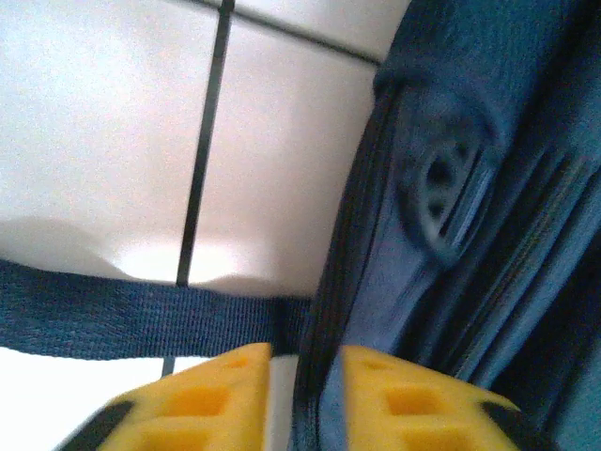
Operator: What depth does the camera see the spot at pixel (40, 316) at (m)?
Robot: Around 0.110 metres
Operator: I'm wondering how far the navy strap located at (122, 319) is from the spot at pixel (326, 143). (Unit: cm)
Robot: Around 9.1 centimetres
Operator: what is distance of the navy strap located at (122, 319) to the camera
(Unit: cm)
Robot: Around 11.8 centimetres
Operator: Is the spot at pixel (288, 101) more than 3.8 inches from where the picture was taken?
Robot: Yep
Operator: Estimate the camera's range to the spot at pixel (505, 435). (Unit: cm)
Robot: Around 5.6 centimetres
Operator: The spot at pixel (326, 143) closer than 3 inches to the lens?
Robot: Nope
